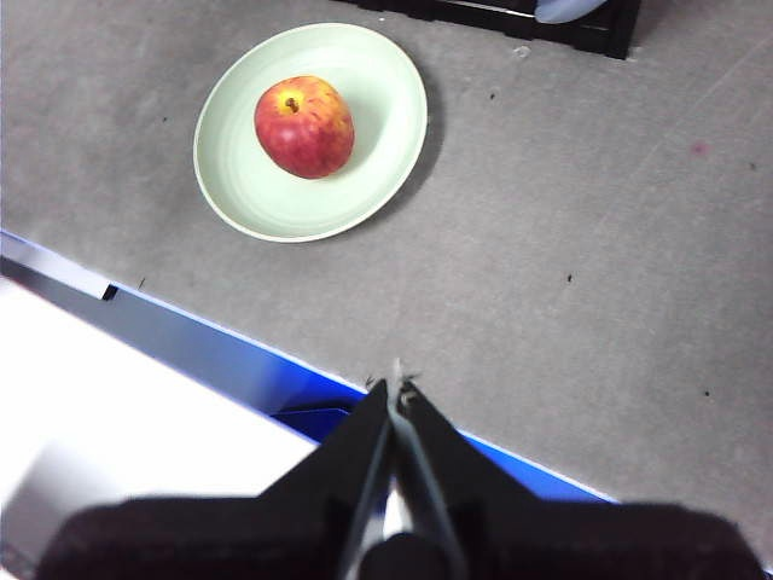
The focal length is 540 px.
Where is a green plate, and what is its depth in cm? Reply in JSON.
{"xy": [269, 204], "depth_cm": 45.4}
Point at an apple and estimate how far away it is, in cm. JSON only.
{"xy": [304, 127], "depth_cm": 39.3}
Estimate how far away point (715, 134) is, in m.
0.397
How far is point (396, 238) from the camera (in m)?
0.428
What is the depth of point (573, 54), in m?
0.440
